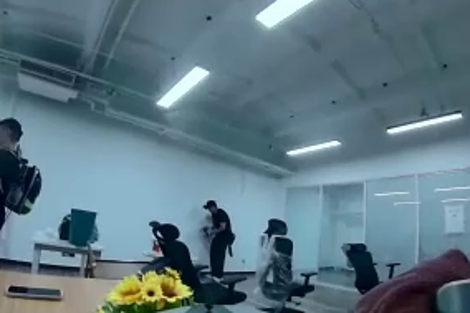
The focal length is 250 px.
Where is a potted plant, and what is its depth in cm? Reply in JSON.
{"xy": [146, 290], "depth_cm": 41.7}
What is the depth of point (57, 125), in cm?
391.2
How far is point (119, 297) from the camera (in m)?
0.408
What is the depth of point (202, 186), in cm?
532.4
